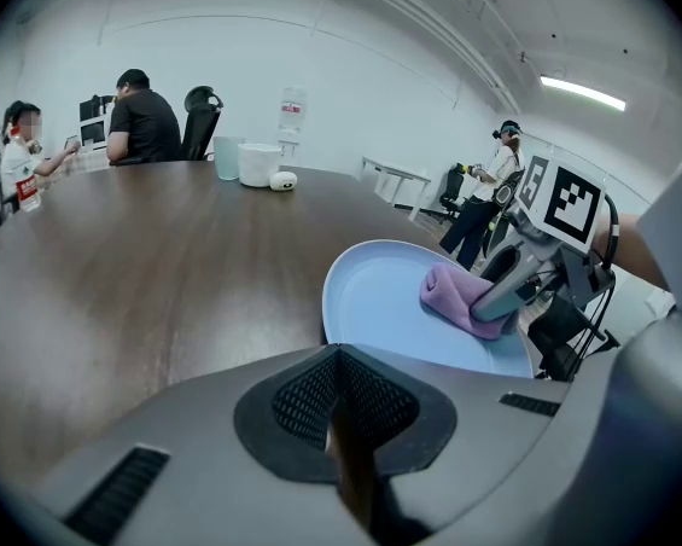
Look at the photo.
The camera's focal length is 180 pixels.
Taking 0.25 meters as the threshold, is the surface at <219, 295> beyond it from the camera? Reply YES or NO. NO.
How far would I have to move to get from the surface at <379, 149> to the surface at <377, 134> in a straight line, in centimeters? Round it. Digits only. 23
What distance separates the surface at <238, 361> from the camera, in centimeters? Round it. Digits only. 12
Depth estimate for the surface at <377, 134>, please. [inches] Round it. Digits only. 90
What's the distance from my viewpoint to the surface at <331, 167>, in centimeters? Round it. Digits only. 237
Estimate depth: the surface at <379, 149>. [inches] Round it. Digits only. 96
